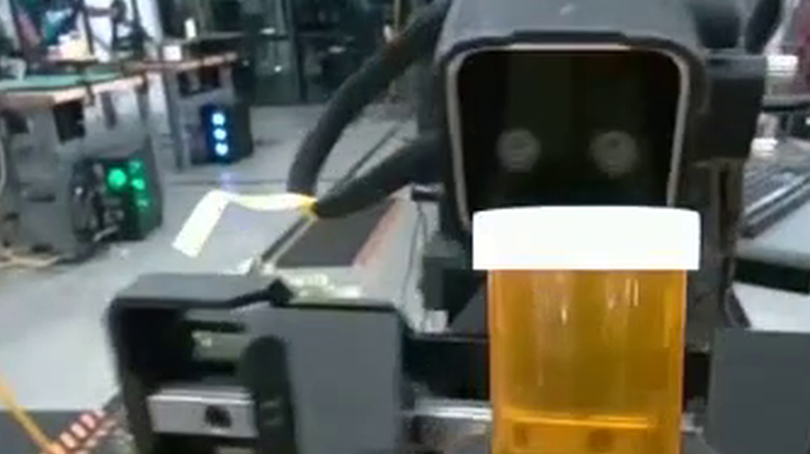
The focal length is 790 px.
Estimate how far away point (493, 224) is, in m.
0.09
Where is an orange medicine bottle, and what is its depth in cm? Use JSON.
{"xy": [585, 265], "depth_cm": 8.5}
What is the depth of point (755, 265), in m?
1.03
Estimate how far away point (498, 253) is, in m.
0.09
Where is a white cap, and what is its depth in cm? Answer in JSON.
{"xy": [527, 239], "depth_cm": 8.6}
